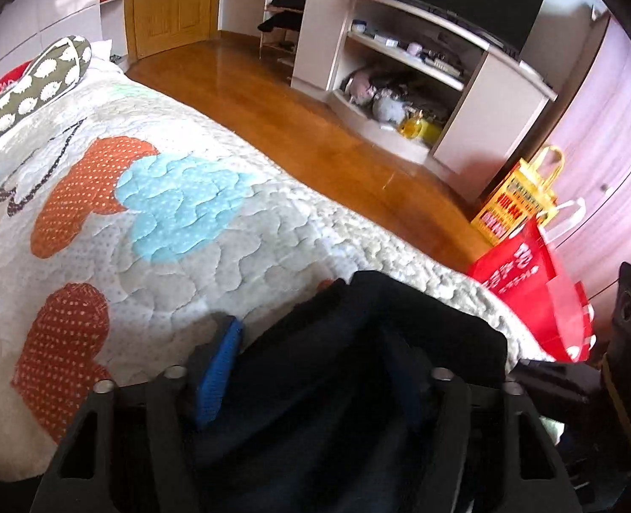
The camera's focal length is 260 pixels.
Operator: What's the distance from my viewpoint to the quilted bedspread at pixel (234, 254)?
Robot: About 13.5 centimeters.
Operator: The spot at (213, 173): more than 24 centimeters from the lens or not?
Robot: No.
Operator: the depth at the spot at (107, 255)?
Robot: The spot at (107, 255) sits about 11.1 centimeters away.
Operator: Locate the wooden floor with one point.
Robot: (293, 122)
